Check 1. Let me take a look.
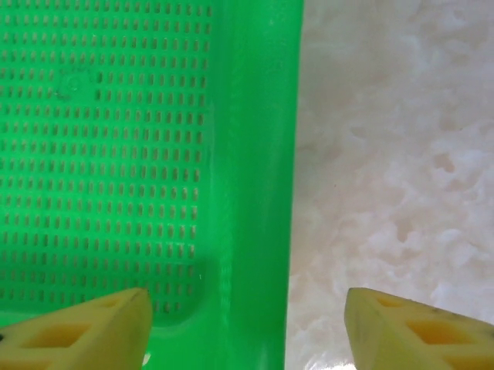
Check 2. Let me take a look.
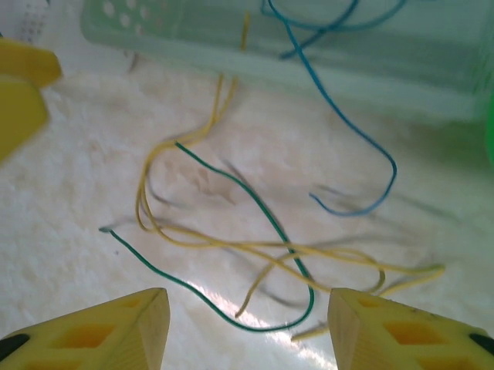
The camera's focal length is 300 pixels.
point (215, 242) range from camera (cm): 25.3
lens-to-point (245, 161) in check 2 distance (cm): 24.7
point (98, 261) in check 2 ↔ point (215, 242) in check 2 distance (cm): 13.3
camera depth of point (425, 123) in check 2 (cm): 20.0
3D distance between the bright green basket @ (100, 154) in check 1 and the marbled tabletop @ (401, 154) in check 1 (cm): 18.8
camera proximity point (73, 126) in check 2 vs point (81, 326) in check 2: point (81, 326) in check 2
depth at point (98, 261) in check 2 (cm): 29.9
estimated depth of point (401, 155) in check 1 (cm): 18.8
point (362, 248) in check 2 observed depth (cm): 21.2
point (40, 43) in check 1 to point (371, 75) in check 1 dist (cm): 21.5
